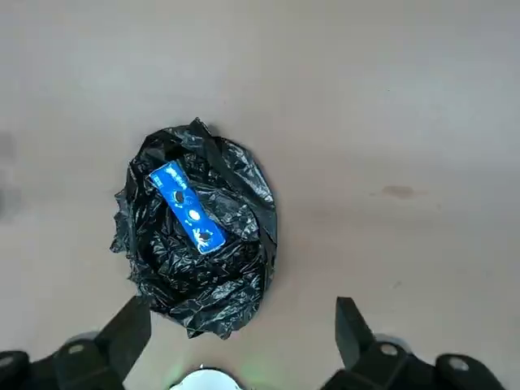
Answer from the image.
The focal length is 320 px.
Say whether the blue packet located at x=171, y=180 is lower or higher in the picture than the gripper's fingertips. higher
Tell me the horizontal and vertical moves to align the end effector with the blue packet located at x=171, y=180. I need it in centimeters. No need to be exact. left by 16, then up by 3
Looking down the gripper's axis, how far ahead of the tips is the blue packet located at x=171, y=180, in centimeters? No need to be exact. 40
